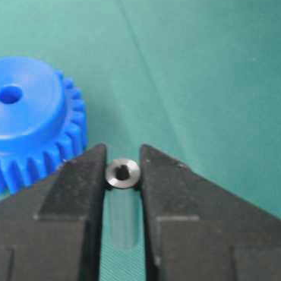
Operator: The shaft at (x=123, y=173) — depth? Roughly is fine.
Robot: 14 cm
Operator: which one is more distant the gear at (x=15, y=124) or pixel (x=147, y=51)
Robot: pixel (x=147, y=51)
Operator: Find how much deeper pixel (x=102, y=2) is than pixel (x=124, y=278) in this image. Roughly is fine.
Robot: 12 cm
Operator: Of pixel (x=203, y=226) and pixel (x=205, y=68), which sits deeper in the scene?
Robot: pixel (x=205, y=68)
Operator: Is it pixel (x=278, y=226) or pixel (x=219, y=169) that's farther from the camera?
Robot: pixel (x=219, y=169)
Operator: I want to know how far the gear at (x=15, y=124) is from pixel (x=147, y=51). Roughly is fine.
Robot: 13 cm
